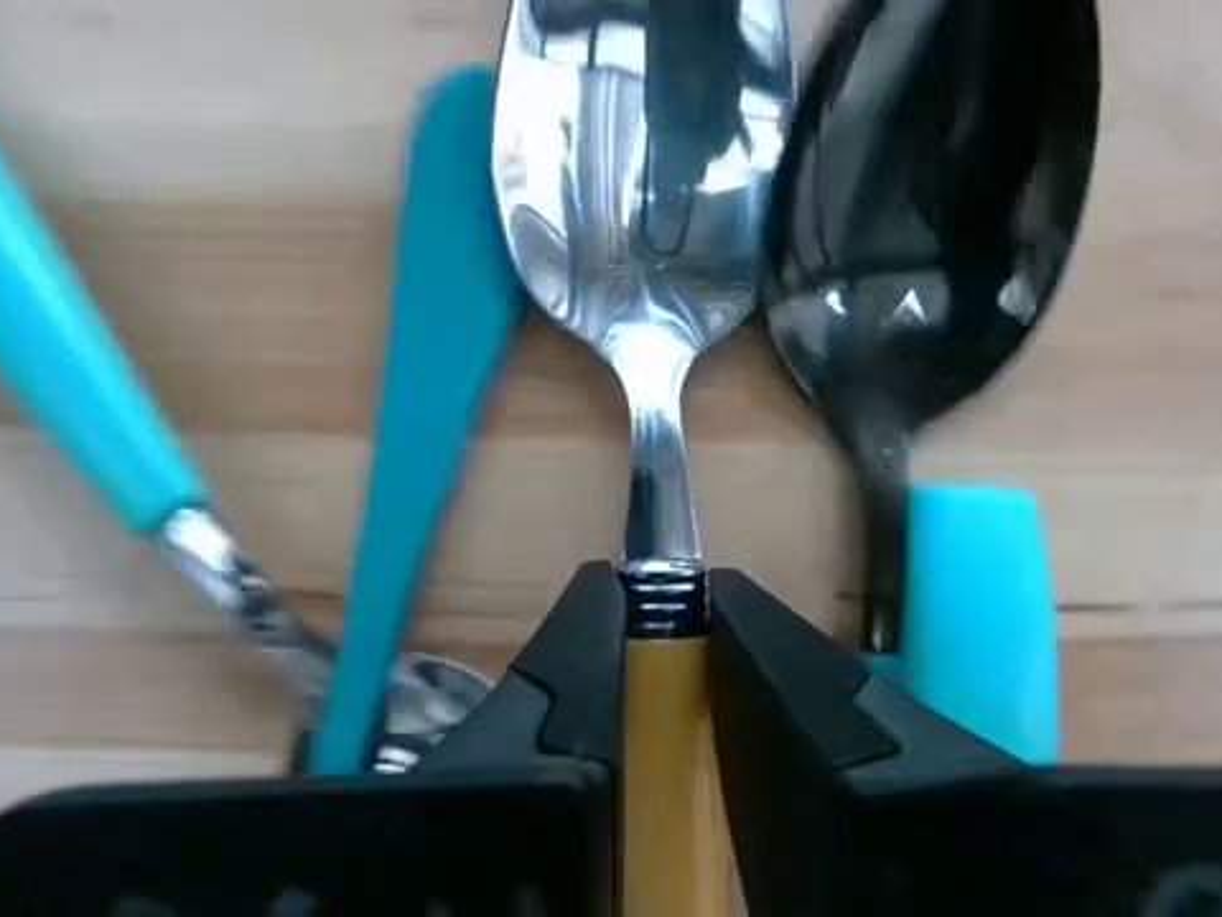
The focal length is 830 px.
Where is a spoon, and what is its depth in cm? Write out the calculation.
Pixel: (935, 166)
Endpoints: (773, 268), (1023, 338)
Span in the image = √((1023 − 773)² + (338 − 268)²) = 260 px
Physical span ≈ 3.7 cm
Depth = focal length × physical span / span in the image = 830 × 3.7 / 260 = 11.8 cm
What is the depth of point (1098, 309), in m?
0.120
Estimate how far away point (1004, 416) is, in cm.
11.8
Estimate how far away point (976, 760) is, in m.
0.060
